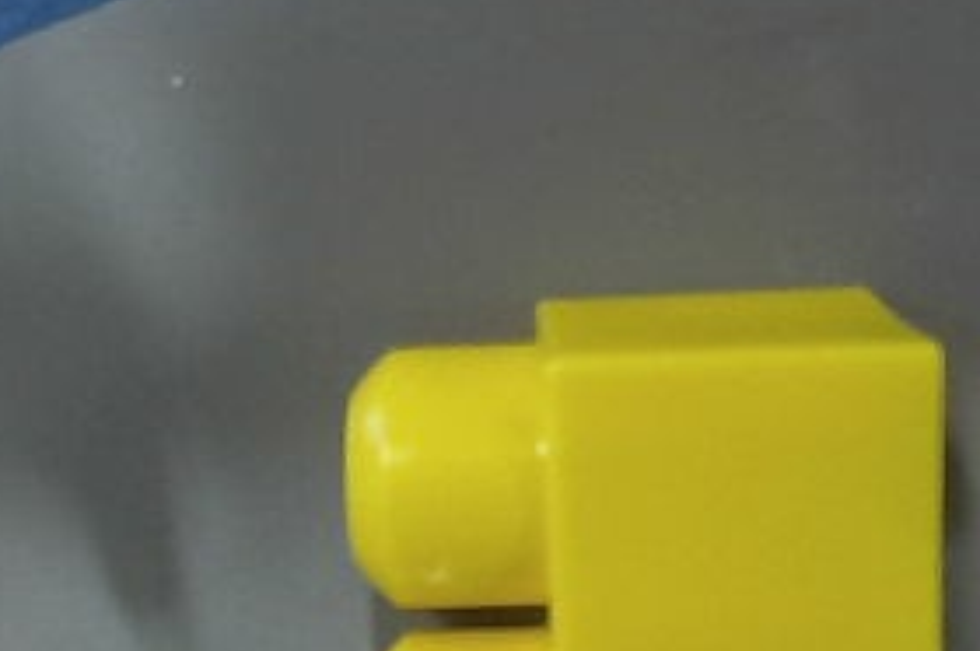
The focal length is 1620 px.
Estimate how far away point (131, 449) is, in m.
0.181
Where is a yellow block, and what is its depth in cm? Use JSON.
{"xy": [684, 474], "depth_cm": 15.4}
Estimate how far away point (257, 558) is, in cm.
18.4
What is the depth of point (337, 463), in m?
0.183
